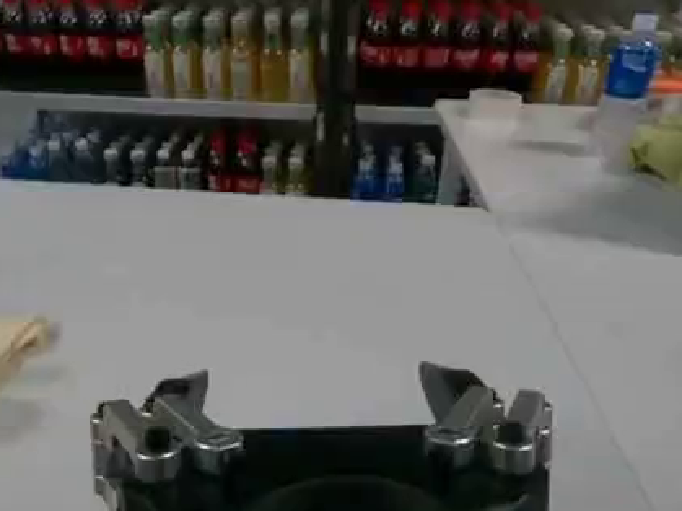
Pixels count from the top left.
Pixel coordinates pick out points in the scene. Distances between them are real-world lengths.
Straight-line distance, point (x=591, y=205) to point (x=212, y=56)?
That's roughly 97.0 centimetres.
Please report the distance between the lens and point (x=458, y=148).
Its depth is about 88.9 centimetres.
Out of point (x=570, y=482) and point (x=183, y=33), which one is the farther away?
Point (x=183, y=33), it's more distant.
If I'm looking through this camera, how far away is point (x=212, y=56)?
The camera is 130.5 centimetres from point (x=212, y=56).
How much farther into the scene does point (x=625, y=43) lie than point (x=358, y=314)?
by 37.4 centimetres
